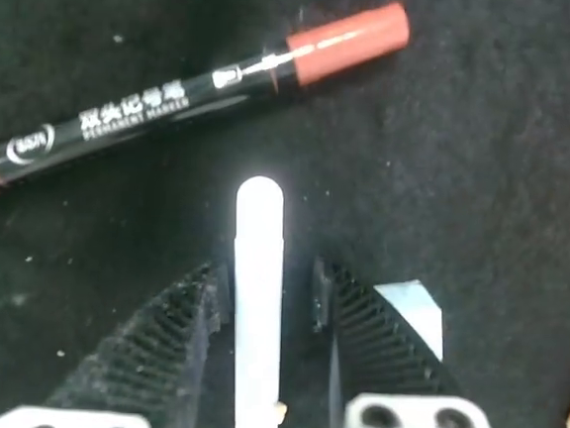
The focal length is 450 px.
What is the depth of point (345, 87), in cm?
10.8
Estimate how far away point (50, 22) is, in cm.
10.3
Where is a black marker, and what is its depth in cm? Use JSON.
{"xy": [197, 95], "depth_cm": 10.0}
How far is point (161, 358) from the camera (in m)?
0.09
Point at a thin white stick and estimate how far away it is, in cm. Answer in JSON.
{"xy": [258, 239], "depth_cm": 11.5}
